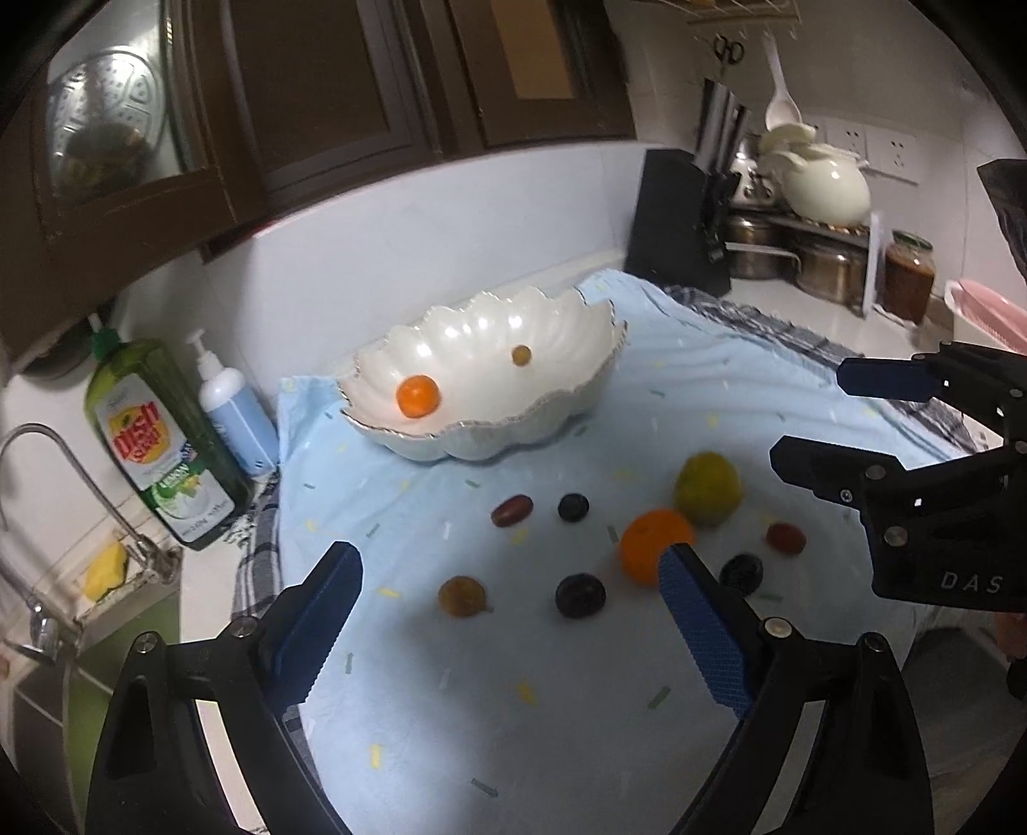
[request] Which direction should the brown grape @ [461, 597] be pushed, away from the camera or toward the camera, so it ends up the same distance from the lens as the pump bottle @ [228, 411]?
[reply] away from the camera
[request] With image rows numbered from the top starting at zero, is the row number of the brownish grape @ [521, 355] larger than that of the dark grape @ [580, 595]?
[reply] no
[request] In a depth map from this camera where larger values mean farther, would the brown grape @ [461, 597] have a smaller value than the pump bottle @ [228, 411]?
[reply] yes
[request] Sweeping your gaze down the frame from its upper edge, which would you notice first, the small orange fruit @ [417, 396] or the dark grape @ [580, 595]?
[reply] the small orange fruit
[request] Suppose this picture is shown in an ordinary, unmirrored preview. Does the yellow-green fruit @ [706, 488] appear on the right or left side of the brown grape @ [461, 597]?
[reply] right
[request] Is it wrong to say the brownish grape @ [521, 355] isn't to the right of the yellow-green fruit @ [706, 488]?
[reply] no
